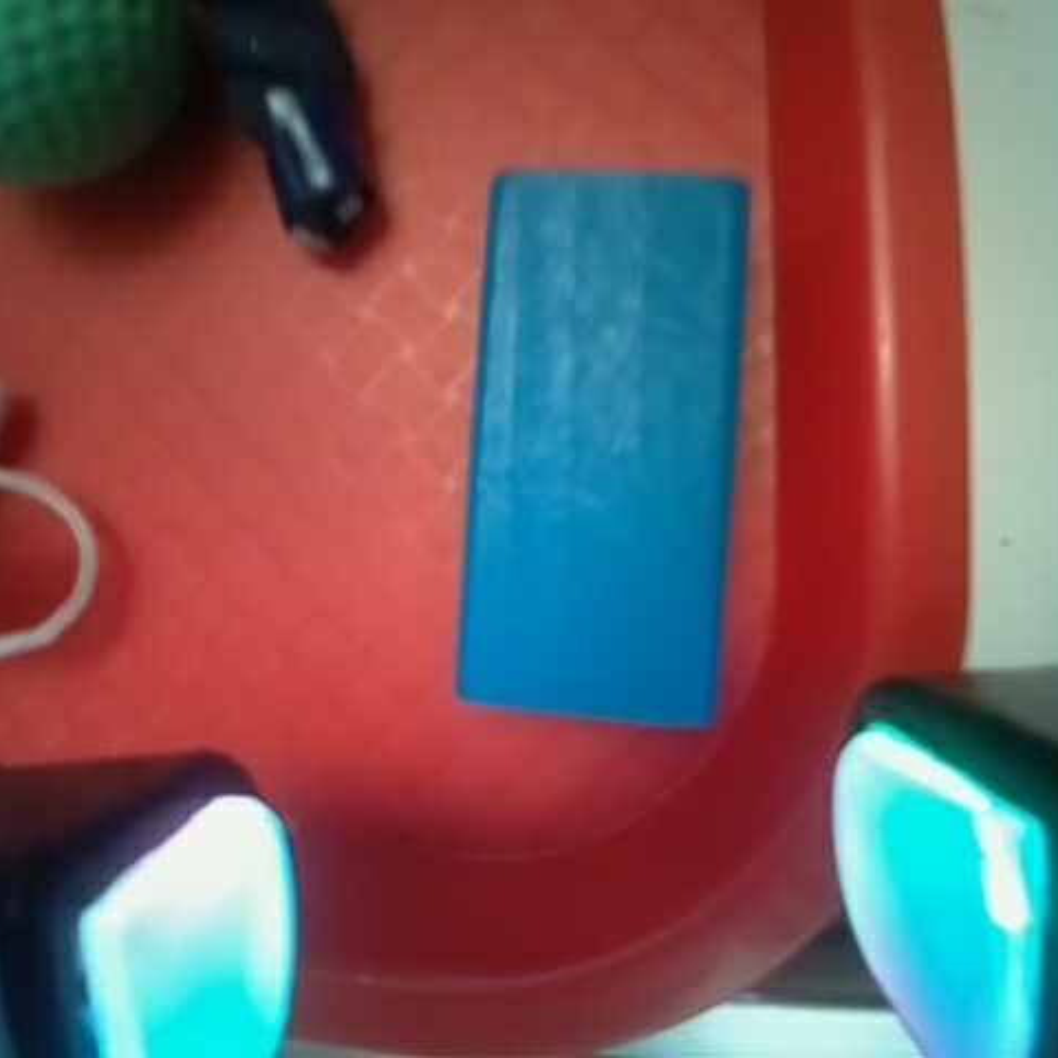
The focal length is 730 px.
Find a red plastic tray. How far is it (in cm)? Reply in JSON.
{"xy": [527, 882], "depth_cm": 9.8}
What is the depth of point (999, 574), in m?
0.094
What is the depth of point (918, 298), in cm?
7.9
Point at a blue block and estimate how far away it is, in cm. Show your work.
Position in the image: (616, 274)
Edge pixels: (586, 715), (621, 174)
Size in pixels = √((621 - 586)² + (715 - 174)²) = 542 px
Actual size ≈ 6.3 cm
Distance from the camera = focal length × actual size / size in pixels = 730 × 6.3 / 542 = 8.5 cm
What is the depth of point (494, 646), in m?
0.085
